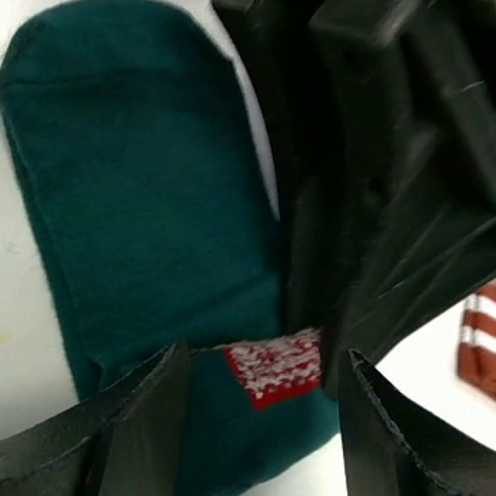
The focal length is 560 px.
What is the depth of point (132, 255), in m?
0.17
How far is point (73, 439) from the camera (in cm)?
8.3
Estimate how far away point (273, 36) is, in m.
0.14
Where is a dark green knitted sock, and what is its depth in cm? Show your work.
Position in the image: (125, 119)
Edges: (87, 0), (234, 493)
Apparent size = √((234 - 87)² + (493 - 0)²) = 514 px
Actual size ≈ 15.3 cm
Depth = focal length · actual size / apparent size = 560 · 15.3 / 514 = 16.7 cm
